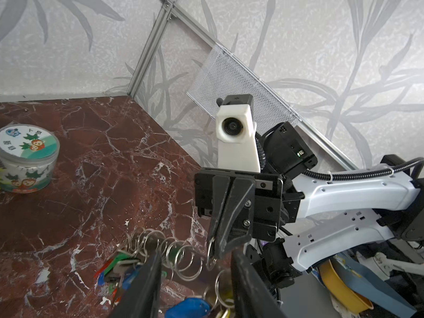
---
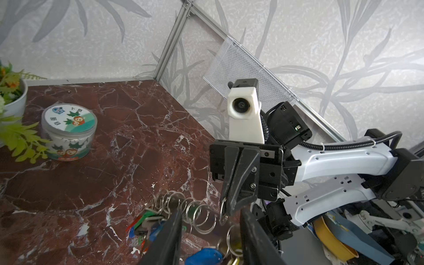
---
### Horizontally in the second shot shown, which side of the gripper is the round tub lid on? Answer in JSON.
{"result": "left"}

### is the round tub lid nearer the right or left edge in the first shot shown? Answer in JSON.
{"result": "left"}

